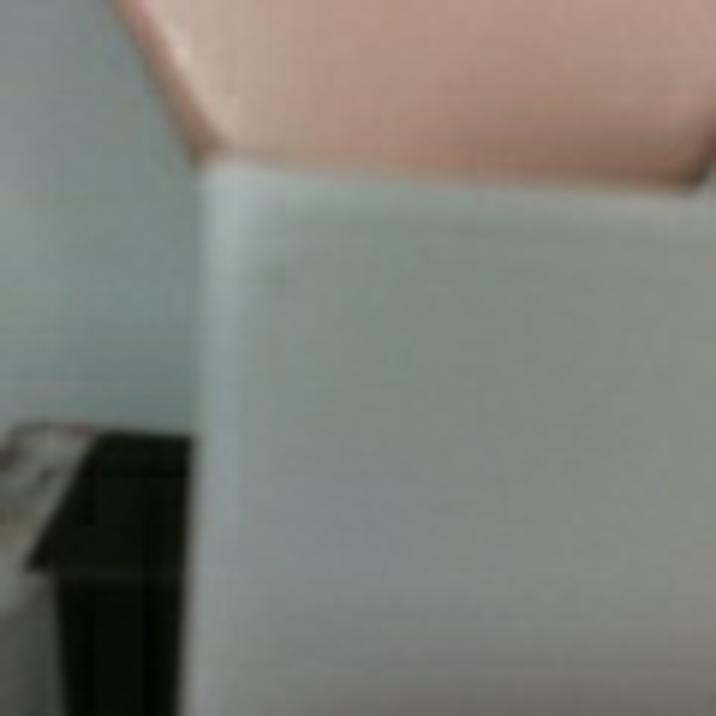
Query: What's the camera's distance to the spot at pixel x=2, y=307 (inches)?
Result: Depth: 5.7 in.
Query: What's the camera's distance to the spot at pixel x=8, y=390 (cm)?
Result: The camera is 14.7 cm from the spot at pixel x=8, y=390.
